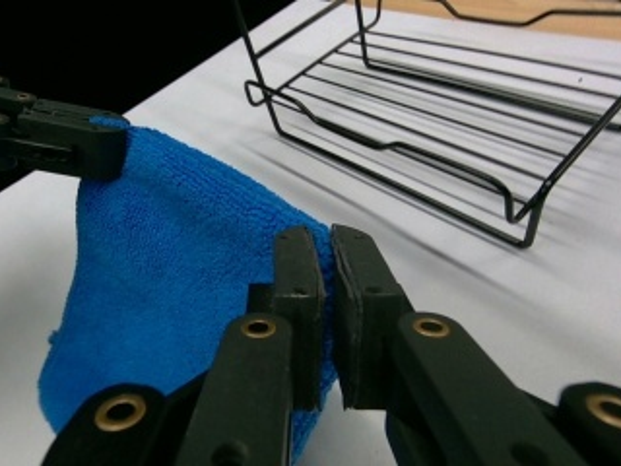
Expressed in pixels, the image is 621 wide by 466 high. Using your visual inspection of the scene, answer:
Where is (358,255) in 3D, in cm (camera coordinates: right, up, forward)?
(1.0, -0.5, 9.3)

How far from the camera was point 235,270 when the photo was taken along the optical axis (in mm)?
137

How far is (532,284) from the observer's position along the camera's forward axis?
0.206 m

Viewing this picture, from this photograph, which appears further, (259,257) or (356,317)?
(259,257)

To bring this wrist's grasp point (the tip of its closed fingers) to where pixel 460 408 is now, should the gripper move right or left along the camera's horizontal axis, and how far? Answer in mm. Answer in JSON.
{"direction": "right", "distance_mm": 17}

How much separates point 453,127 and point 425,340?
0.255 m

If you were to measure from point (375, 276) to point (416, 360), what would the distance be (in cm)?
2.3

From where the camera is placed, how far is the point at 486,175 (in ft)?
0.783

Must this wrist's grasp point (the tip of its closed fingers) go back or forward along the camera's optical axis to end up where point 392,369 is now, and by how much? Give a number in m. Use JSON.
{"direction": "back", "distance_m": 0.037}

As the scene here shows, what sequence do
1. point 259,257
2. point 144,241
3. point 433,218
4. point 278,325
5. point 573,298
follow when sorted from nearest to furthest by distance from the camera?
point 278,325 → point 259,257 → point 144,241 → point 573,298 → point 433,218

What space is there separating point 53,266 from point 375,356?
0.948 feet

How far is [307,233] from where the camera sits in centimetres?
10.9

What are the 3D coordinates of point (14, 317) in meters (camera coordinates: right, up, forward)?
(-0.196, -0.056, 0.265)

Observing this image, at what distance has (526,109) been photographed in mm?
286

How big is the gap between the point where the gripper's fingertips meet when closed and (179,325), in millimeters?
78

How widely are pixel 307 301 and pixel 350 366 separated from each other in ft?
0.050

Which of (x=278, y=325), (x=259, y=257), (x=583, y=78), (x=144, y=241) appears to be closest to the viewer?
(x=278, y=325)

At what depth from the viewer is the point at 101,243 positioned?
0.181 m

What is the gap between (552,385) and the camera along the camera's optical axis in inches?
6.90

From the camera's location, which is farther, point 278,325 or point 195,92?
point 195,92

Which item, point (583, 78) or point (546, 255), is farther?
point (583, 78)

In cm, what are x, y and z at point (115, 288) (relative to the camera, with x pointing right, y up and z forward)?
(-8.6, -2.4, 18.0)

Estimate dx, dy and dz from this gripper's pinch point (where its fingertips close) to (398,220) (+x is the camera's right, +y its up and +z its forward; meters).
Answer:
(0.050, 0.014, 0.136)

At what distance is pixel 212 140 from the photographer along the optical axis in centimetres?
35.0

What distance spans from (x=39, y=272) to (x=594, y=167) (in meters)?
0.360

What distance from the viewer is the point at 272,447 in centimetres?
4.7
